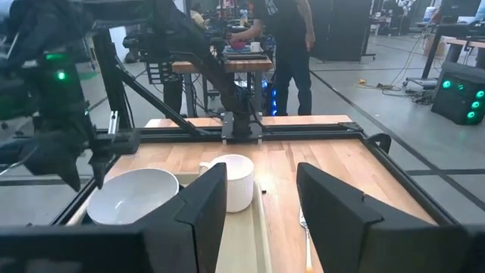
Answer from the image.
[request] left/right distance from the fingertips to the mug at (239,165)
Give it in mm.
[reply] 17 mm to the left
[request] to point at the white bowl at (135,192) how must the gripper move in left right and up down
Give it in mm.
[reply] 226 mm to the left / 221 mm down
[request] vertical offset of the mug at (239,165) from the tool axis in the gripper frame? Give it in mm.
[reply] 170 mm down
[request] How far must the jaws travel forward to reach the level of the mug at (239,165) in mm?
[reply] approx. 337 mm
